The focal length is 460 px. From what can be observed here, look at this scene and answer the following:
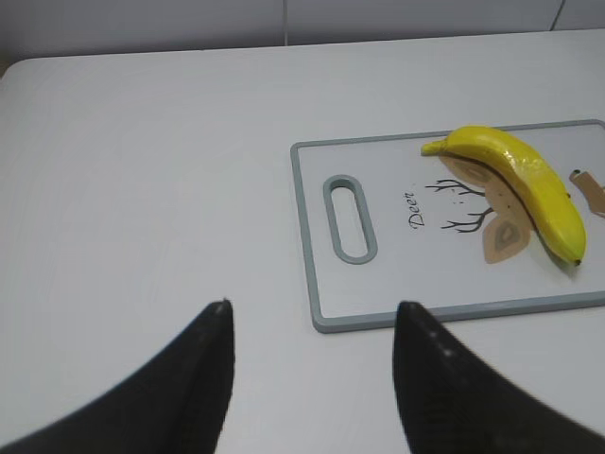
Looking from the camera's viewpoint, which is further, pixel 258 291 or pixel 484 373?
pixel 258 291

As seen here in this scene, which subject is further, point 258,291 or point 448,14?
point 448,14

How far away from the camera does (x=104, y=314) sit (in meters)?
0.389

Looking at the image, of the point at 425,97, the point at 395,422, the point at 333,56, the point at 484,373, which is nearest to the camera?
the point at 484,373

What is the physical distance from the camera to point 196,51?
653mm

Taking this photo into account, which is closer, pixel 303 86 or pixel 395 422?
pixel 395 422

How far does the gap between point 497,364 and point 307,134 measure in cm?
30.6

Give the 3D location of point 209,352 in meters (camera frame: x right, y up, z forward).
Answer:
(-0.019, -0.028, 0.093)

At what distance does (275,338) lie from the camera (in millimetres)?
371

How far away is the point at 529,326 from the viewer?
375 mm

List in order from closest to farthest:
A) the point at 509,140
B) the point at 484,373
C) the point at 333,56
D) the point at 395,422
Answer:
the point at 484,373, the point at 395,422, the point at 509,140, the point at 333,56

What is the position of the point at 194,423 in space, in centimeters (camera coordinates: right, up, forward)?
(-2.0, -3.8, 8.4)

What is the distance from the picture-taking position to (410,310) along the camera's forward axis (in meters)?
0.109

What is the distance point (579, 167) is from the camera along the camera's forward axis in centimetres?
48.2

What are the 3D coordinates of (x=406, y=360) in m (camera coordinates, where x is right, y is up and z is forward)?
(0.024, -0.034, 0.109)

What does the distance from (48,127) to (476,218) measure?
1.602 feet

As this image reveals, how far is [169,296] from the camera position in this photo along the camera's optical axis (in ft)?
1.305

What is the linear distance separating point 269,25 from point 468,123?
1.047 ft

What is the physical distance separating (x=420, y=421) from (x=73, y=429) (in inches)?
2.62

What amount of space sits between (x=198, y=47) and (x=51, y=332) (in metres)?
0.451

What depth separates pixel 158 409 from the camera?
74 millimetres

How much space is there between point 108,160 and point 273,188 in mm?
189

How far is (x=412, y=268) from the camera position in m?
0.405
